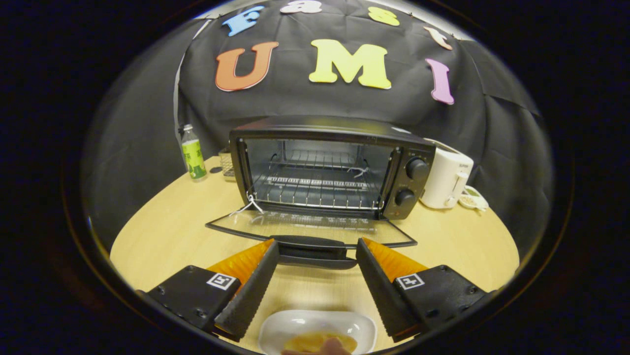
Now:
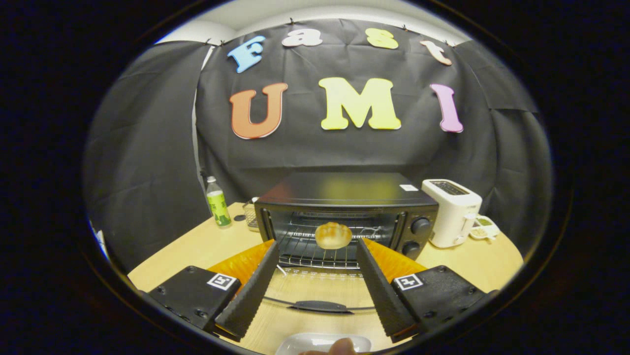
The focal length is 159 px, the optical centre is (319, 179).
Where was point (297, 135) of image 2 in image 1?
[283, 86]
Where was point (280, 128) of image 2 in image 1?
[265, 79]
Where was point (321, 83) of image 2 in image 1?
[313, 42]
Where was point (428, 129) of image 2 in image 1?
[418, 94]
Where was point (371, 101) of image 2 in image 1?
[363, 62]
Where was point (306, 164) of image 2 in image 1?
[289, 115]
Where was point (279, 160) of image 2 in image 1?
[260, 111]
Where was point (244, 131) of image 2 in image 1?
[227, 84]
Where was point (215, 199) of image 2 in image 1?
[190, 148]
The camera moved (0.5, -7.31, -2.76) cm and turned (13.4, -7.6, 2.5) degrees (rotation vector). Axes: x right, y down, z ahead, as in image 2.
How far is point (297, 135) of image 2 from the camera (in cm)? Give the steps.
Same point in image 1: (283, 86)
Lens distortion: too large to triangulate
Estimated depth ≈ 62.6 cm
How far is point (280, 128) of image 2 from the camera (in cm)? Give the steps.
Same point in image 1: (265, 79)
Lens distortion: too large to triangulate
Estimated depth ≈ 62.7 cm
